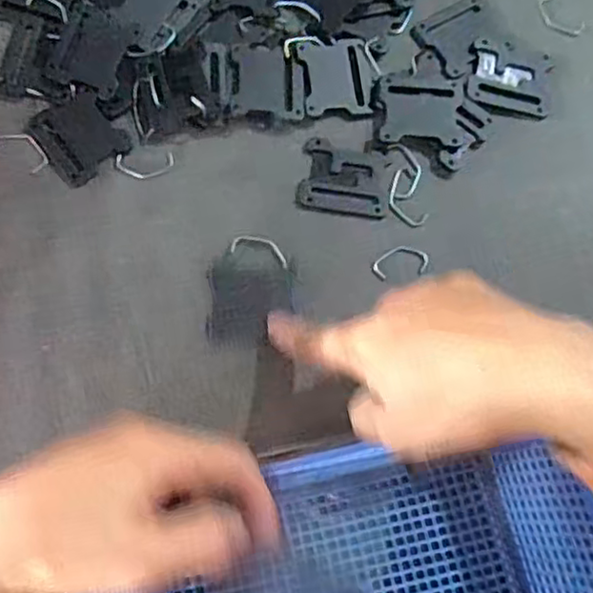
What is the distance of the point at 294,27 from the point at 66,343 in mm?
236

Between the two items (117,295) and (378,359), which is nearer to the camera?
(378,359)

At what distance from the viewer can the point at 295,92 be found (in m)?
0.39

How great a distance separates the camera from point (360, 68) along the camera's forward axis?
1.314ft

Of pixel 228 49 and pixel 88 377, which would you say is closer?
pixel 88 377

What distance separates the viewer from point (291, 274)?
36.5 cm

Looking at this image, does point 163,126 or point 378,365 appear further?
point 163,126

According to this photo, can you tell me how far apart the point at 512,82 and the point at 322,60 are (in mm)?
116

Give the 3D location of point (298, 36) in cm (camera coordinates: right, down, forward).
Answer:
(0.1, -16.1, 40.6)

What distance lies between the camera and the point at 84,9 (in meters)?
0.39

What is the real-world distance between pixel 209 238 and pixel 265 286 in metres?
0.04

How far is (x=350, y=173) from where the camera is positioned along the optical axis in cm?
38.6

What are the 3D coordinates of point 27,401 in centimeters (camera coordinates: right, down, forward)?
(-14.2, 5.6, 33.8)

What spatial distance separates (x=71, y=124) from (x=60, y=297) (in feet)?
0.34

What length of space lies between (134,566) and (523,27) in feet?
1.25

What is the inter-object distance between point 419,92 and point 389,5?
0.202 feet

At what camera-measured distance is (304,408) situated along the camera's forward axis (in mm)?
356

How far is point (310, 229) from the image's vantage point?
37.6 centimetres

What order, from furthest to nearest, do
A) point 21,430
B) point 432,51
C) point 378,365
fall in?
1. point 432,51
2. point 21,430
3. point 378,365

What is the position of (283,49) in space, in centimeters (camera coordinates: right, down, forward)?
(-0.8, -15.0, 39.5)

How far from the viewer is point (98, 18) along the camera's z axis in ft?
1.28

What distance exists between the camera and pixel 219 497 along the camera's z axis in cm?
27.8

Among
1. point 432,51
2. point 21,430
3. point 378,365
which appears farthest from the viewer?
point 432,51
